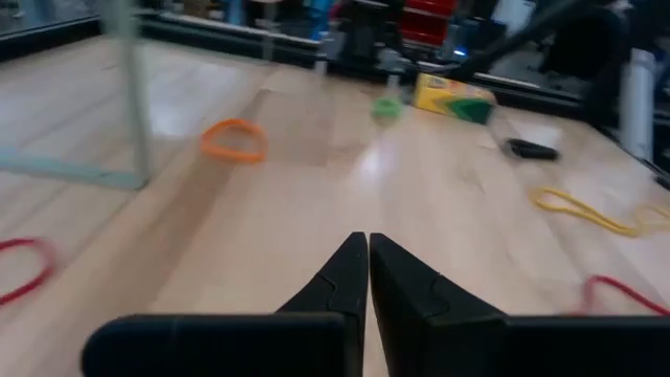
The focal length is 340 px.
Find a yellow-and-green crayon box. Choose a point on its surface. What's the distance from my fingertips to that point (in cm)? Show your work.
Where the fingertips would meet: at (369, 250), depth ≈ 11.0 cm
Yellow-and-green crayon box: at (447, 97), depth ≈ 42.2 cm
Forward = object depth − fingertip depth = 42.2 − 11.0 = 31.2 cm
Right of the fingertips ≈ 12.7 cm
Down from the fingertips ≈ -13.6 cm
Distance = √(forward² + right² + down²) = √(31.2² + 12.7² + (-13.6)²) = 36.3 cm
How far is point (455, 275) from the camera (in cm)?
20.3
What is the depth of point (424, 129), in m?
0.38
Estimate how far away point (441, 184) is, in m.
0.29
